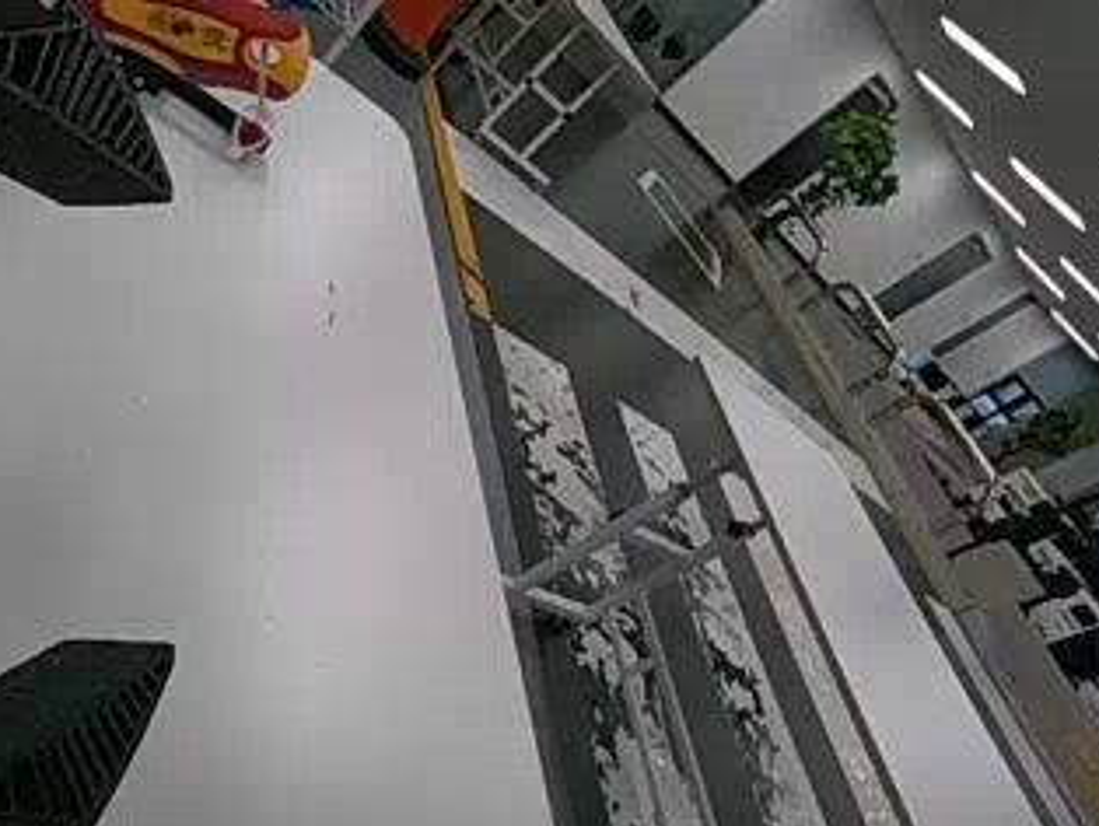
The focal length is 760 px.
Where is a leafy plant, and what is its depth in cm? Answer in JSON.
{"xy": [855, 183], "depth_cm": 705.3}
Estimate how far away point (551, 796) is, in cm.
156.2
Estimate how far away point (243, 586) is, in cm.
39.7
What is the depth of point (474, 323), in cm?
250.7
